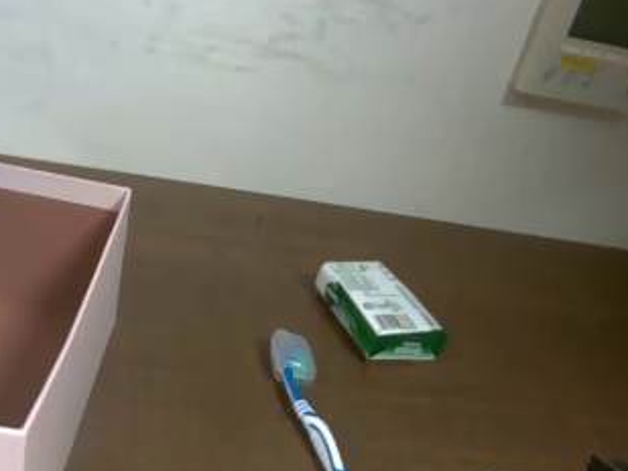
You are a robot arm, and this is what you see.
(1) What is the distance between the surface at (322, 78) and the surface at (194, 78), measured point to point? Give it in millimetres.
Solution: 114 millimetres.
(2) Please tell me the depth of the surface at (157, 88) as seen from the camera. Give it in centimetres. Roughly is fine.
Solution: 58 centimetres.
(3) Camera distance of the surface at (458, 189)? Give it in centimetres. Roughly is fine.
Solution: 69 centimetres.
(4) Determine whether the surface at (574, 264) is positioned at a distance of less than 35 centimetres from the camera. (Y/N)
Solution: N.
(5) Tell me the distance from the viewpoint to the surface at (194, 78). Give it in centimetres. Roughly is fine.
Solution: 58 centimetres.
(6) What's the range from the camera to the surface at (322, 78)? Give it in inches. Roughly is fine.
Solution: 24 inches.
